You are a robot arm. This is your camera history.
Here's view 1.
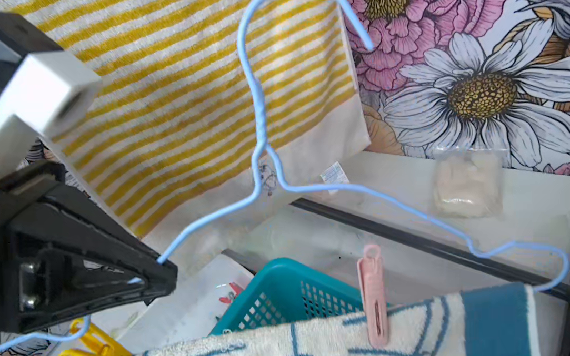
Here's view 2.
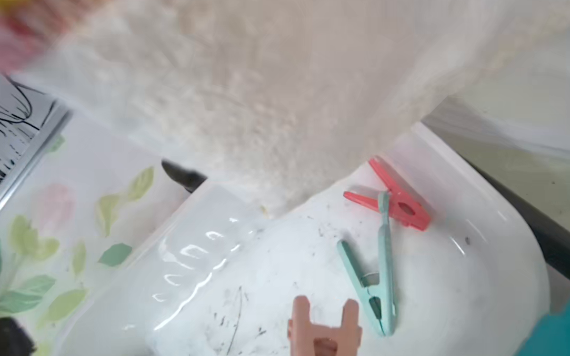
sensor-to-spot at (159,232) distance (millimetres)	200
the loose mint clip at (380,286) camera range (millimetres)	207
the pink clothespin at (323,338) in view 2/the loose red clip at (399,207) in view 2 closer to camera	pink clothespin
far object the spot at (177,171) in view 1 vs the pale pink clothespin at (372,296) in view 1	spot at (177,171) in view 1
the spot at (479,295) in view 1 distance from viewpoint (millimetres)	228
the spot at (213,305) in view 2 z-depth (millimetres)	246
